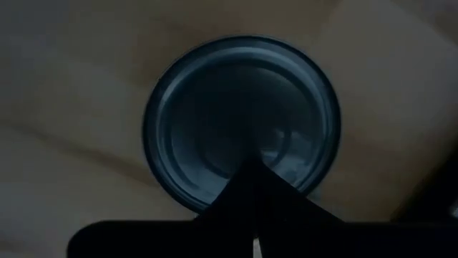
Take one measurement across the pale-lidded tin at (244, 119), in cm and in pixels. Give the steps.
Physical size ~ 10.1 cm
Edges: (143, 138), (337, 103)
Apparent size = sqrt((337 - 143)**2 + (138 - 103)**2) = 197 px
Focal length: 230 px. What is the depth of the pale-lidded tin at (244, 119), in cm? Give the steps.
Distance = focal length * physical size / apparent size = 230 * 10.1 / 197 = 11.8 cm
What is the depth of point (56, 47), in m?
0.10
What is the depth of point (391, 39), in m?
0.11
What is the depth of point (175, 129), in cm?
11.9
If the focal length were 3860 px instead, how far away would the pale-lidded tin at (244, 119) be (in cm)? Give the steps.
Distance = focal length * physical size / apparent size = 3860 * 10.1 / 197 = 197.9 cm
